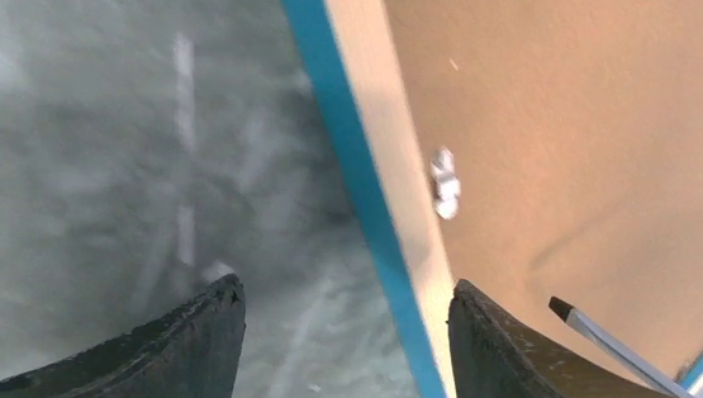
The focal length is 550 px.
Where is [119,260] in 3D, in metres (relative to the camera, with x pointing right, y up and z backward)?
(-0.055, -0.015, -0.131)

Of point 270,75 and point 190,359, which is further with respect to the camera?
point 270,75

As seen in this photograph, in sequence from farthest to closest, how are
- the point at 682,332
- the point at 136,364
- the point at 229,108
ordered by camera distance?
1. the point at 682,332
2. the point at 229,108
3. the point at 136,364

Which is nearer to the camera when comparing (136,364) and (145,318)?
(136,364)

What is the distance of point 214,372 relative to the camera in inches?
4.73

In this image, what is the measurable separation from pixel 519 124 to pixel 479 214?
33 mm

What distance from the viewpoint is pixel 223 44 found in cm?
12.9

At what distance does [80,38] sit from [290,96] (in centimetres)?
5.0

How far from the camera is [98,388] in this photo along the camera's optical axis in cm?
7.4

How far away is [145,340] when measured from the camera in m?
0.10

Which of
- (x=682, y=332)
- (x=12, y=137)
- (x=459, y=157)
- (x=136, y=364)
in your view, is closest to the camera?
(x=136, y=364)

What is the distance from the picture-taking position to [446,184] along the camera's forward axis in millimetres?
173

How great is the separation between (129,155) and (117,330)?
44 millimetres

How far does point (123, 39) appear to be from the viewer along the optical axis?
11.7 cm

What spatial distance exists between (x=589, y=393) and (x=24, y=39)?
4.56 inches

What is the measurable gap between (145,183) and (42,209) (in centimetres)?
2.2

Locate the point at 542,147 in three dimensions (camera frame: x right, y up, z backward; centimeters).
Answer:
(7.0, 1.9, -19.8)

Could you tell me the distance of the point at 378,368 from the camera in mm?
198

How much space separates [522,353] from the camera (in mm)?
90

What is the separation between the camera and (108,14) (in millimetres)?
114

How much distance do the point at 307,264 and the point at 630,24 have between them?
0.15m

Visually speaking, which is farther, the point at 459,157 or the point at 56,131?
the point at 459,157

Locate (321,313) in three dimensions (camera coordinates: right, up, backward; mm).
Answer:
(-10, -37, -173)
